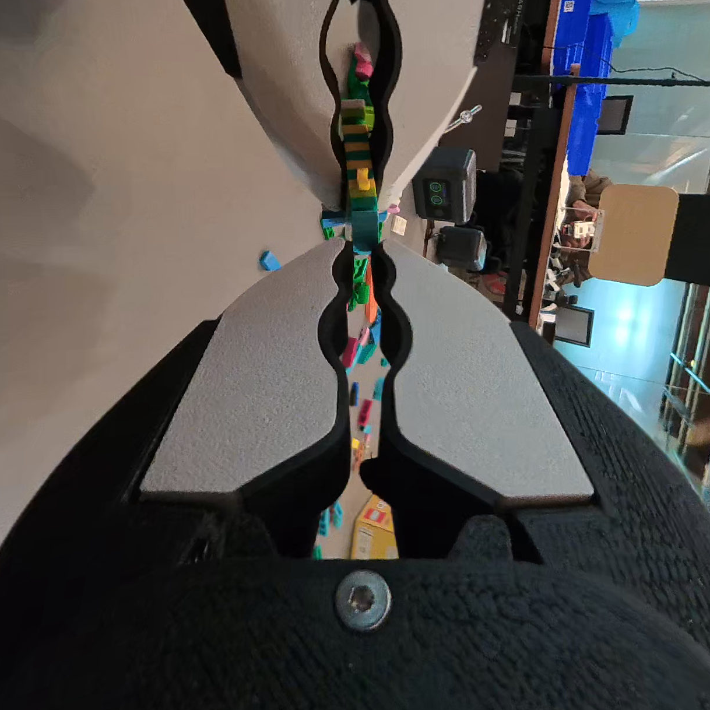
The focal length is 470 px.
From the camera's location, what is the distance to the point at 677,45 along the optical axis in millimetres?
3028

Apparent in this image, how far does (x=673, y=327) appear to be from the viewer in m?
3.50

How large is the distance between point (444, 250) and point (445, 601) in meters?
0.62

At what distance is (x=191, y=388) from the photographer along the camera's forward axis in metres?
0.08

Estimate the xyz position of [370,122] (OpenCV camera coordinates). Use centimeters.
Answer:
(0.8, -12.6, 23.4)

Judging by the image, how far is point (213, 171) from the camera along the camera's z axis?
0.671 ft

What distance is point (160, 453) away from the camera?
74mm

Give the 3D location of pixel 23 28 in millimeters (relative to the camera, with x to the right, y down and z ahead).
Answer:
(-94, -92, 120)

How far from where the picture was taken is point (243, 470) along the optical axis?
0.07 meters

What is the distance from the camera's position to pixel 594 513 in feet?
0.22

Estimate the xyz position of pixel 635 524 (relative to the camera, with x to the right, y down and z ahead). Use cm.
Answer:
(3.6, 2.1, 6.4)

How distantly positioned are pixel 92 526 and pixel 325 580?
32mm

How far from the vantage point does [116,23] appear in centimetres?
14.3

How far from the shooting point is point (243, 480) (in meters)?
0.07

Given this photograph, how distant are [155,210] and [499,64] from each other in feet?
2.01
